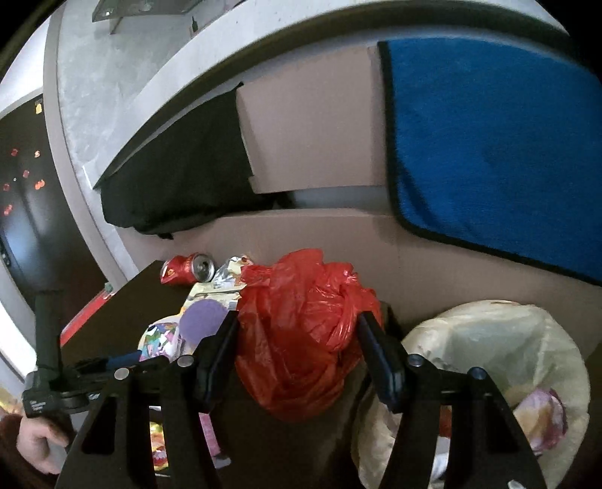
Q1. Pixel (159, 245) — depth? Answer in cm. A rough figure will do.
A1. It's roughly 51cm from the lens.

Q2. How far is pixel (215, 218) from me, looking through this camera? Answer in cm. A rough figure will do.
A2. Somewhere near 33cm.

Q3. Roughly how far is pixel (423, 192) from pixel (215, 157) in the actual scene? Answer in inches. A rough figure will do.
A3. 9in or so.

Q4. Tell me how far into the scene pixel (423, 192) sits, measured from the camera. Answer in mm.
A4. 167mm from the camera.

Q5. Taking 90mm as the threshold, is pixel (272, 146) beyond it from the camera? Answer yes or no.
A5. Yes

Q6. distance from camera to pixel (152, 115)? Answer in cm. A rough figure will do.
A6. The depth is 24cm.

